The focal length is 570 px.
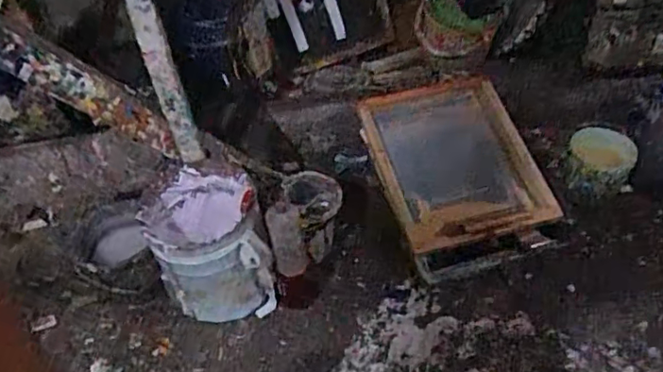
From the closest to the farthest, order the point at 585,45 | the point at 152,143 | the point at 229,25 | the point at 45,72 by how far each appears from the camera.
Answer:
the point at 45,72, the point at 152,143, the point at 229,25, the point at 585,45

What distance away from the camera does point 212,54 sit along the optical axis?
1744mm

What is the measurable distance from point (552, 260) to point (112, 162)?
1347 mm

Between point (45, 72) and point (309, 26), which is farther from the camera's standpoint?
point (309, 26)

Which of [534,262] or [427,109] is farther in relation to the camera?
[427,109]

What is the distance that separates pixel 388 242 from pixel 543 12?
0.907 m

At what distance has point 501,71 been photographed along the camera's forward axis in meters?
2.044

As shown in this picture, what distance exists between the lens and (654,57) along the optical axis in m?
1.885

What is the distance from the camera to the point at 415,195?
1.744m

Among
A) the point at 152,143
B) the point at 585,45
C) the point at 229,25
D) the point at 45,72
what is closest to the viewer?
the point at 45,72

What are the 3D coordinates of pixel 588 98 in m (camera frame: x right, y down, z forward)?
(0.931, -0.316, 2.056)

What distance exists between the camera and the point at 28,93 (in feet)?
5.174

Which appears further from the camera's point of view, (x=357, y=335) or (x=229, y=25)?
(x=229, y=25)

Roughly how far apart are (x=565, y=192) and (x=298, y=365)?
0.914 m

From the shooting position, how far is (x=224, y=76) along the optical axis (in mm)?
1760

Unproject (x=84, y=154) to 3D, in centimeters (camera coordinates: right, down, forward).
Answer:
(-76.5, -9.8, 176.0)

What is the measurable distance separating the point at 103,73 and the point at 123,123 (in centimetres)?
15.8

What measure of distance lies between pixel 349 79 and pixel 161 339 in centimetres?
105.8

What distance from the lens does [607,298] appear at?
1513 millimetres

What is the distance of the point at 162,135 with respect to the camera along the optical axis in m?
1.431

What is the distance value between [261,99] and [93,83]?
597 mm

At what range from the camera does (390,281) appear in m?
1.595

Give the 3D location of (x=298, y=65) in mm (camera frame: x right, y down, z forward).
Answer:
(-115, -426, 2009)
